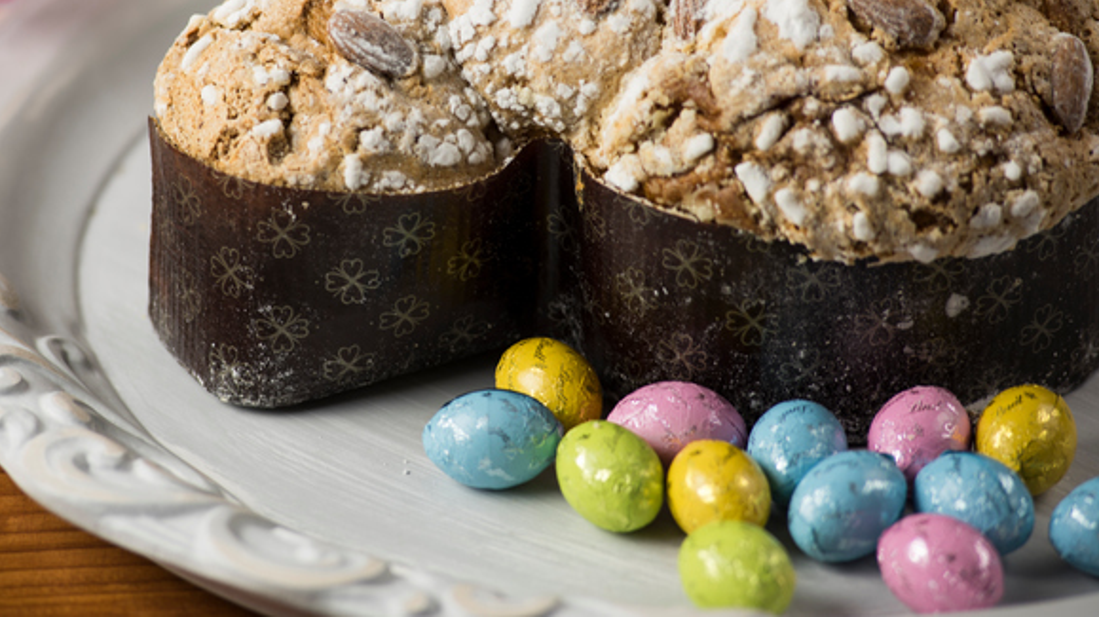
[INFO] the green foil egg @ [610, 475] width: 0.02 m
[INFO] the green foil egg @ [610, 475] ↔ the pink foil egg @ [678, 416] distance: 0.02 m
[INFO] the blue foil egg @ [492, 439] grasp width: 0.02 m
